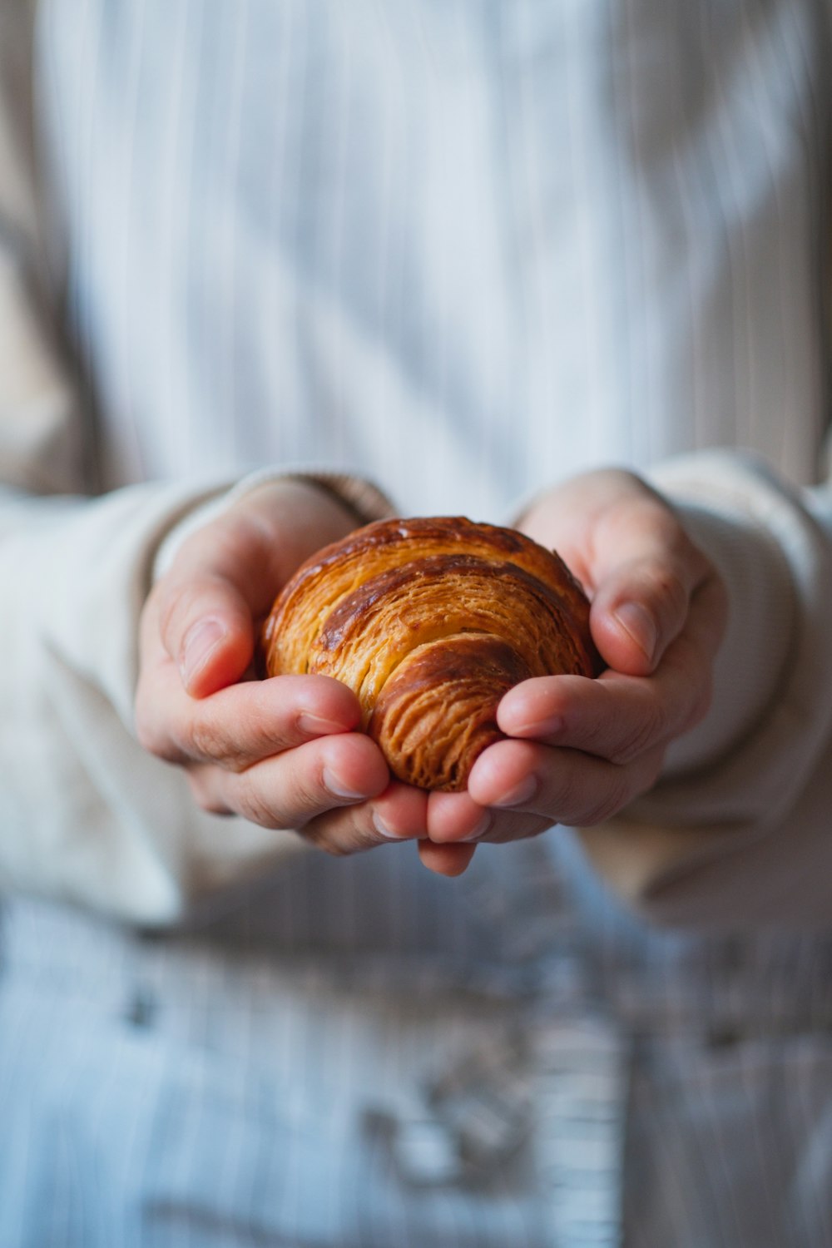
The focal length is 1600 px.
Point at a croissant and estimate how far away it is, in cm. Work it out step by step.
Position in the image: (430, 634)
Edge pixels: (261, 636), (587, 629)
Span in pixels = √((587 − 261)² + (636 − 629)²) = 326 px
True span ≈ 8.8 cm
Distance = focal length × true span ÷ span in pixels = 1600 × 8.8 ÷ 326 = 43.2 cm
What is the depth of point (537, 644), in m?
0.43
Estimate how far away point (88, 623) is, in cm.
53.6
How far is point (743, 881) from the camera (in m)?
0.57
